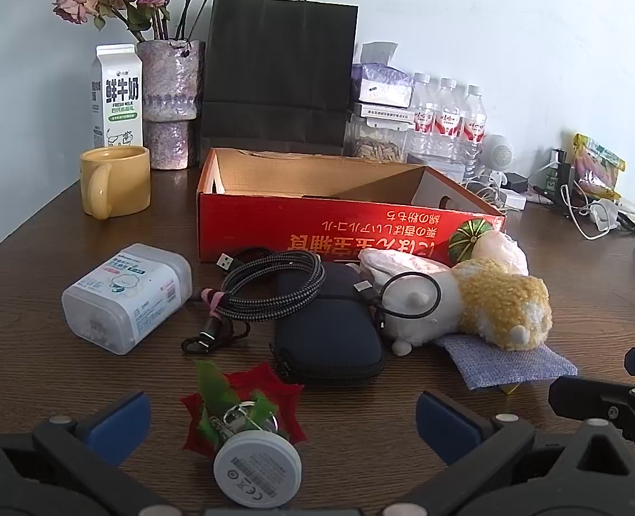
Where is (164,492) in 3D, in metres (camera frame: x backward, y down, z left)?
(-0.173, 0.115, 0.074)

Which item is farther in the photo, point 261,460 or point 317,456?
point 317,456

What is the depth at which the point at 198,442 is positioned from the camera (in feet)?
0.602

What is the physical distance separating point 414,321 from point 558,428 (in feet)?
0.441

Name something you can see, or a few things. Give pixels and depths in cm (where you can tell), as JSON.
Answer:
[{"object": "coiled braided cable", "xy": [270, 284]}, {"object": "open red cardboard box", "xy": [343, 231], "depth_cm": 40.4}, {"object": "dark zip pouch", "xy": [326, 335], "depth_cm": 27.1}, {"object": "red artificial flower", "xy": [245, 408], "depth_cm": 17.8}, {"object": "brown tabletop", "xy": [7, 354], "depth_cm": 23.6}, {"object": "clear plastic container", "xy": [127, 296]}]

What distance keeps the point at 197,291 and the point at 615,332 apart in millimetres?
439

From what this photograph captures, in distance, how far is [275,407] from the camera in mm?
186

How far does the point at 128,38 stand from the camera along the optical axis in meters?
0.687

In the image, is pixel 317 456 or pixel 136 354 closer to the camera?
pixel 317 456

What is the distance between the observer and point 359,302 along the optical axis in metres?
0.307

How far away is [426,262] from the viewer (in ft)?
1.366

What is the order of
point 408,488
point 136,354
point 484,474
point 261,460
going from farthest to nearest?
point 136,354, point 408,488, point 261,460, point 484,474

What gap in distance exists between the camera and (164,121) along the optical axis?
0.670 metres

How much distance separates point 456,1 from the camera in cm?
73.5

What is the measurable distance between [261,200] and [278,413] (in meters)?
0.229

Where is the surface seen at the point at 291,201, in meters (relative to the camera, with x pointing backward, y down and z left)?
(-0.381, -0.051, 0.023)

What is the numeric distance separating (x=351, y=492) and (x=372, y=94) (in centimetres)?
63.6

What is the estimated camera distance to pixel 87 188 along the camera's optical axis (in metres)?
0.455
